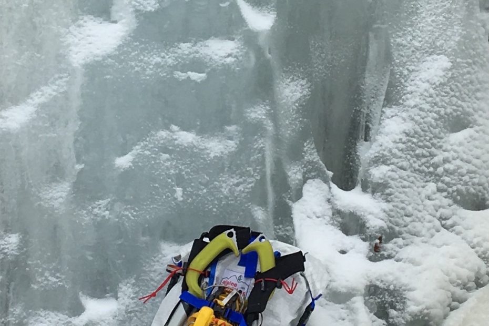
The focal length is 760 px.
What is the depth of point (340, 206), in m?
1.829
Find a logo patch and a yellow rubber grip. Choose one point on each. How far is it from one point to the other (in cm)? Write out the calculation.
Logo patch: pixel (236, 282), depth: about 168.2 cm
Yellow rubber grip: pixel (208, 258), depth: about 169.0 cm
Difference in the image plane: about 8.1 cm
Depth difference = 169.0 - 168.2 = 0.8 cm
Straight-line distance = sqrt(difference in the image plane^2 + depth difference^2) = sqrt(8.1^2 + 0.8^2) = 8.1 cm
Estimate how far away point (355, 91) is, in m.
1.863
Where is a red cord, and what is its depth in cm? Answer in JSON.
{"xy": [165, 282], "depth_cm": 173.1}
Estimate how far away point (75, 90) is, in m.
1.802
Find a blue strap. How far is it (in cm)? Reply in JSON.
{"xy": [249, 262], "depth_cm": 169.0}
